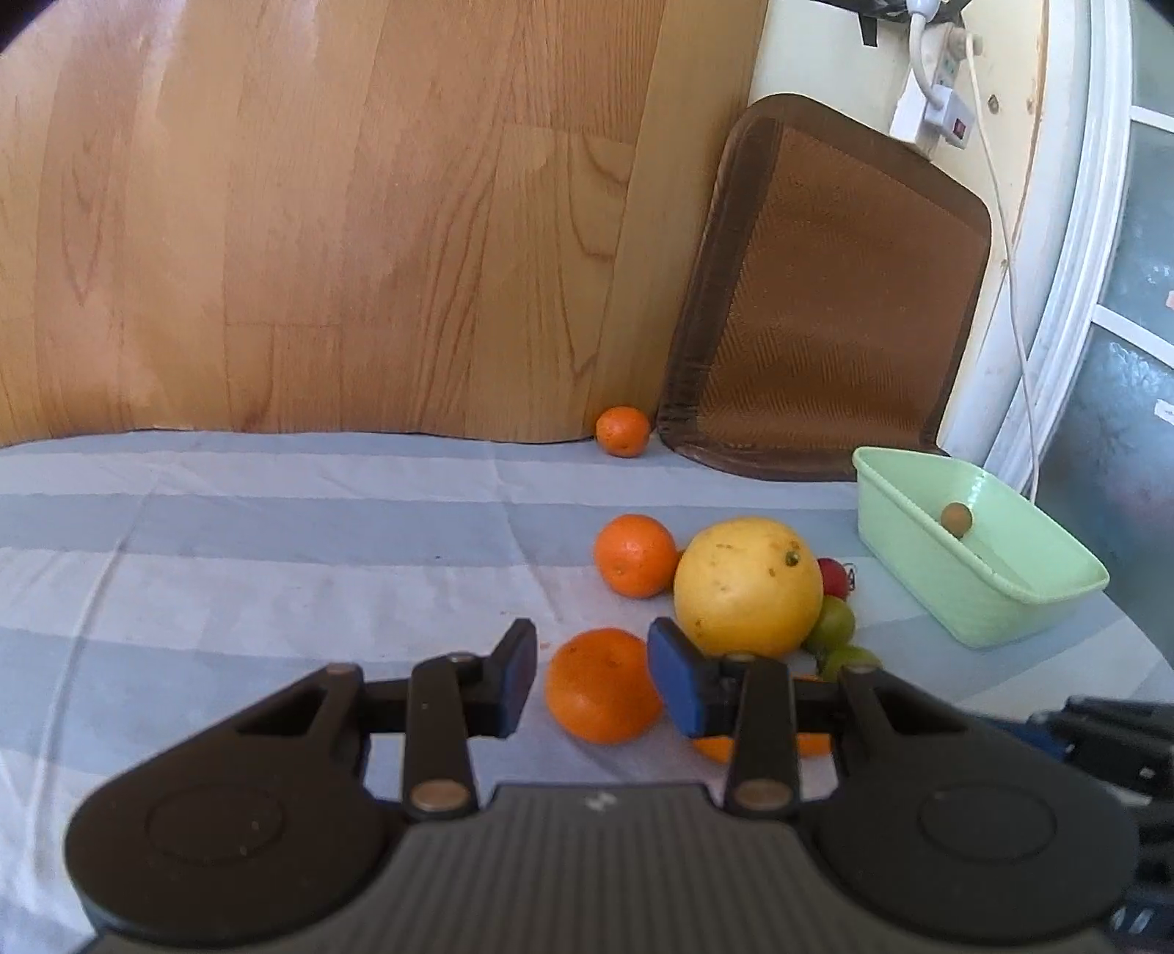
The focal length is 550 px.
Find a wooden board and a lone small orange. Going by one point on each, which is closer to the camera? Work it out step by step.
Wooden board: pixel (331, 221), depth ≈ 28.2 cm
Lone small orange: pixel (622, 431), depth ≈ 39.2 cm
Depths: 28.2 < 39.2
Closer: wooden board
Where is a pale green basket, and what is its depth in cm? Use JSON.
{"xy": [984, 588], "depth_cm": 23.2}
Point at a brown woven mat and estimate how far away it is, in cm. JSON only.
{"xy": [830, 294], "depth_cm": 42.6}
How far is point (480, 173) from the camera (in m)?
0.295
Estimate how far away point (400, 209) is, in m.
0.293
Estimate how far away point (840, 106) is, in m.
0.341
